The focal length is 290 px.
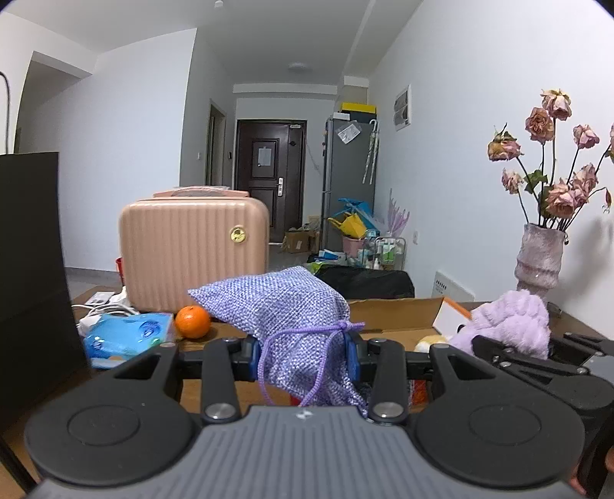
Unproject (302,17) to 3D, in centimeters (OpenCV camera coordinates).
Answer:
(-2.6, -227.9, 202.1)

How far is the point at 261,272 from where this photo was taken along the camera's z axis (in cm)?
52.6

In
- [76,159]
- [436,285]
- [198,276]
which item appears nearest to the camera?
[198,276]

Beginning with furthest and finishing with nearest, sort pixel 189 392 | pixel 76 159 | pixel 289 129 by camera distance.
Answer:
pixel 289 129 > pixel 76 159 > pixel 189 392

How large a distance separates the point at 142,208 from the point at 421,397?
55.5 cm

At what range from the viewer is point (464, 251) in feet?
4.23

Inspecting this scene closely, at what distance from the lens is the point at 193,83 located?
240.5 cm

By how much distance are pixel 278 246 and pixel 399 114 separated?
3.04 m

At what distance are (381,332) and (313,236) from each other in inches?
150.52

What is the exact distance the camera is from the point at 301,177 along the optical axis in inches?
183.95

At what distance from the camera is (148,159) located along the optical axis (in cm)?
240.4

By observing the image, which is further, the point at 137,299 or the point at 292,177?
the point at 292,177

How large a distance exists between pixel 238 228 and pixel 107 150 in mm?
2899

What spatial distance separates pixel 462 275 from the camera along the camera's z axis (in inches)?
51.08

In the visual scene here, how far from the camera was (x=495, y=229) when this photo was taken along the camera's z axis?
3.397 feet

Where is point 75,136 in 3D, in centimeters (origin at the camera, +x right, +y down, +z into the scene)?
(-261.4, -137.6, 225.8)

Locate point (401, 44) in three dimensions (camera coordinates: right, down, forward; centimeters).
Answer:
(85.4, -190.2, 194.3)

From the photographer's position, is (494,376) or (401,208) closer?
(494,376)

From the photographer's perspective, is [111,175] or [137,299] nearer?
[137,299]

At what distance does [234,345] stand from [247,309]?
0.96 inches

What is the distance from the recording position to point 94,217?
2497 mm

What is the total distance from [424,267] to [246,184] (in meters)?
3.62

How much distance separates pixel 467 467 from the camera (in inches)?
1.43
